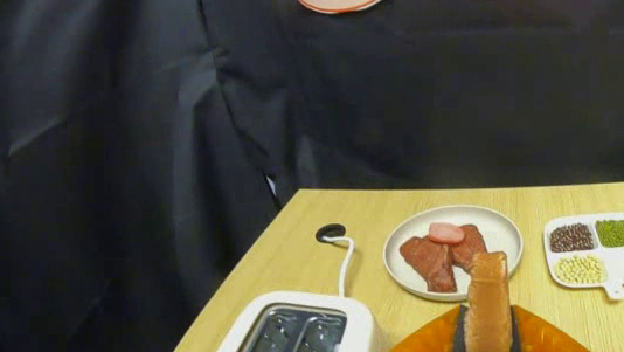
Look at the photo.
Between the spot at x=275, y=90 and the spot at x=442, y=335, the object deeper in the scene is the spot at x=275, y=90.
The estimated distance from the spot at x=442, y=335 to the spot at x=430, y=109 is 682 millimetres.
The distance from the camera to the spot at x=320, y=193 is 795 millimetres.
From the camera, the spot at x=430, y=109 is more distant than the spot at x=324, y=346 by 466 millimetres.
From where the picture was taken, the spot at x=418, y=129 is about 772 millimetres away.
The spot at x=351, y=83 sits 802 millimetres from the camera.
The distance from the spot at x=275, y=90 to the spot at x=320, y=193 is 336 millimetres.
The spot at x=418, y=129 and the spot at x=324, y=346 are 611 millimetres apart.
